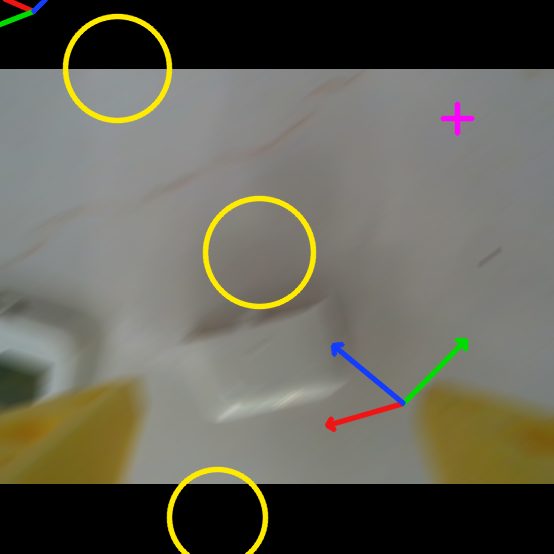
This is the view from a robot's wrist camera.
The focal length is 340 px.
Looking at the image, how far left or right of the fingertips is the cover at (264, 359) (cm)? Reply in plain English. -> 0.6 centimetres left, more or less.
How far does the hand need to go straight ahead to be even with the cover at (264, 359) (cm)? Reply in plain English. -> Approx. 2.9 centimetres.
